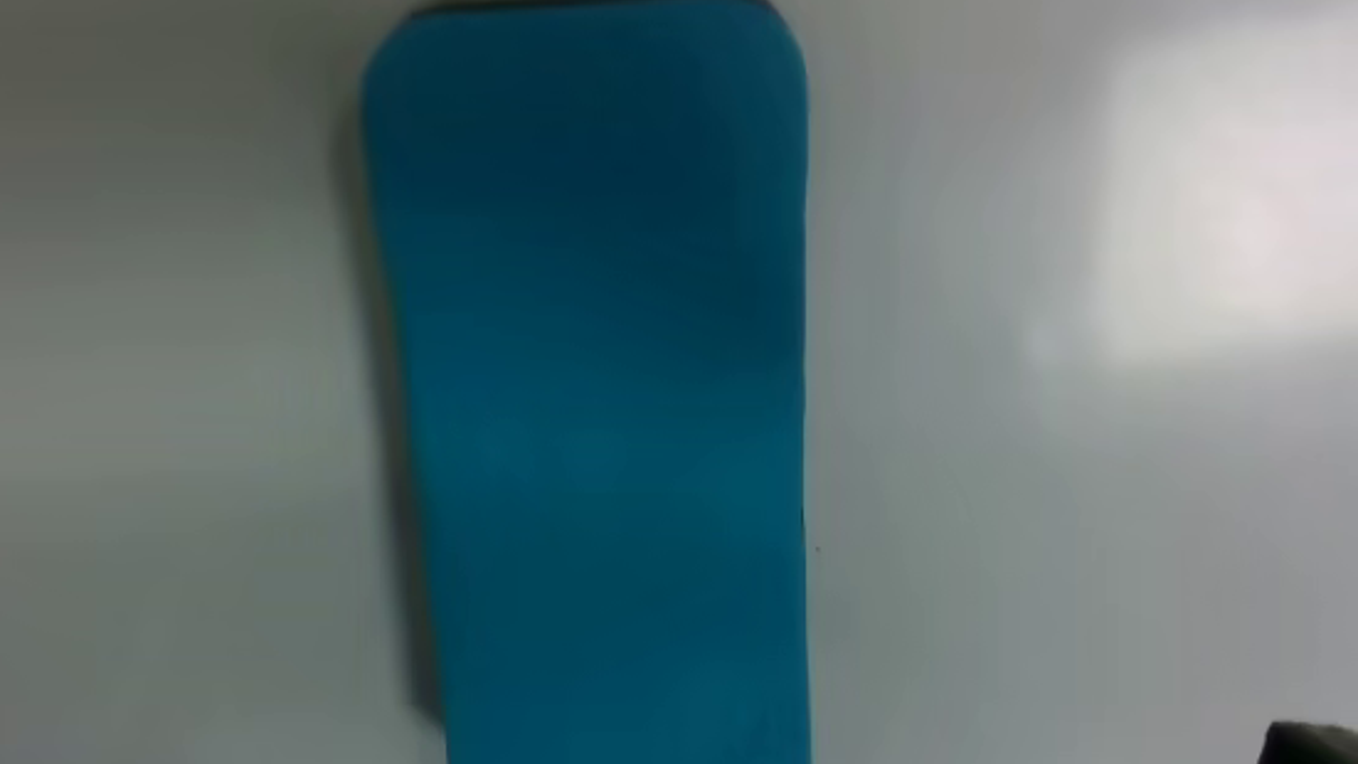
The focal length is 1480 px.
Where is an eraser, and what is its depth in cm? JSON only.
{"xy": [592, 412], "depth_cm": 18.6}
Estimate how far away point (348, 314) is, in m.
0.200
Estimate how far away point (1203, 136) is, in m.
0.187
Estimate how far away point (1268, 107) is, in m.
0.185
